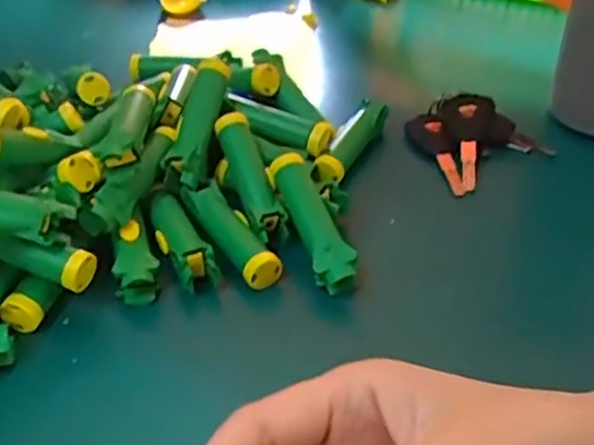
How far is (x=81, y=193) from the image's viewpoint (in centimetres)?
37.2

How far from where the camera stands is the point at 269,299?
0.38 meters

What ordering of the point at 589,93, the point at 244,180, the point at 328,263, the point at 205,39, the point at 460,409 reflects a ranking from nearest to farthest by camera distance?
the point at 460,409, the point at 328,263, the point at 244,180, the point at 589,93, the point at 205,39

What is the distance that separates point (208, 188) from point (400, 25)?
1.102ft

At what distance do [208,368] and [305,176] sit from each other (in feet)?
0.37

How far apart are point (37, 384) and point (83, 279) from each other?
5.3 cm

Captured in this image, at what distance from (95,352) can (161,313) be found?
3.7 cm

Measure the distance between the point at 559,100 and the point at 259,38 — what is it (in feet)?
0.88

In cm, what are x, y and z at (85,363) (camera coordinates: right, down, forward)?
(-10.2, 6.8, 35.4)

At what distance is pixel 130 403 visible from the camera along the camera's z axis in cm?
35.5

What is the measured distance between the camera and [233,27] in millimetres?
628

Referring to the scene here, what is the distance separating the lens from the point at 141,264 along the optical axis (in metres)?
0.36

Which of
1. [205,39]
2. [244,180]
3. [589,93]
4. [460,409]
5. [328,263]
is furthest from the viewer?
[205,39]

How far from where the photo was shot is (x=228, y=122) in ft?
1.37

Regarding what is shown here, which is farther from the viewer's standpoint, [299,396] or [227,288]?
[227,288]

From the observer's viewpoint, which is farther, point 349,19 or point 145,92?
point 349,19

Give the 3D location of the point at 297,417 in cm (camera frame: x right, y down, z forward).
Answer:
(0.0, 5.6, 20.9)

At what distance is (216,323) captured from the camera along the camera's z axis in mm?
377

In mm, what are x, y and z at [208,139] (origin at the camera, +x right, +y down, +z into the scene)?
(-50, -47, 414)

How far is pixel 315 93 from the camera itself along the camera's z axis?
25.82 inches

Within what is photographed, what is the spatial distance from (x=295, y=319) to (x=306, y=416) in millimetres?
170

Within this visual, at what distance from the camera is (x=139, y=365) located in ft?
1.19
